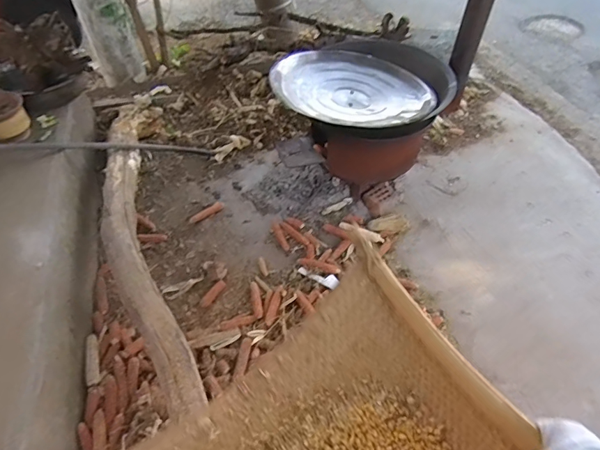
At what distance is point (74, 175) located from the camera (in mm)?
1769

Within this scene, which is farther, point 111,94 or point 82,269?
point 111,94

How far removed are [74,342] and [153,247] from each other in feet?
1.57

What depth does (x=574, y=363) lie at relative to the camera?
1323mm

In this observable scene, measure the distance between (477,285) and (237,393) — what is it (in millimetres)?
1229

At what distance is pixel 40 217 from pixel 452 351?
4.820 ft

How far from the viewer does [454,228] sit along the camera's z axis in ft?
5.83

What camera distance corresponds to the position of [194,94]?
2.35 m

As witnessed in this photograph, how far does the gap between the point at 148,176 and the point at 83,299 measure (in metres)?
0.70

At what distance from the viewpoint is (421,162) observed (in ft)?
6.77

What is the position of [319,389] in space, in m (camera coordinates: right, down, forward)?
(0.030, 0.246, 0.629)

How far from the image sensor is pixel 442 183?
6.521ft

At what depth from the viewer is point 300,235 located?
1753 millimetres

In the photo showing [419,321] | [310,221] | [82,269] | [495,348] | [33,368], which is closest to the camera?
[419,321]

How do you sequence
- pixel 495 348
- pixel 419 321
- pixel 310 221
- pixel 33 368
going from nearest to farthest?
pixel 419 321 < pixel 33 368 < pixel 495 348 < pixel 310 221

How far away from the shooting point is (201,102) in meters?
2.33

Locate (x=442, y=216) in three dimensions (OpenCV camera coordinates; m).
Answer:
(0.635, -0.039, 1.828)

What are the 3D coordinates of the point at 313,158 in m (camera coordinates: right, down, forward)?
(0.063, -0.283, 1.787)

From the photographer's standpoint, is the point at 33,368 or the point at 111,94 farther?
the point at 111,94

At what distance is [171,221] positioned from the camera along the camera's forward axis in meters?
1.81

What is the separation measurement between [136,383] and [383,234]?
1.04m

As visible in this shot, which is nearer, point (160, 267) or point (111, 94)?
point (160, 267)

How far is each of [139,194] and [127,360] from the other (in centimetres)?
80.9
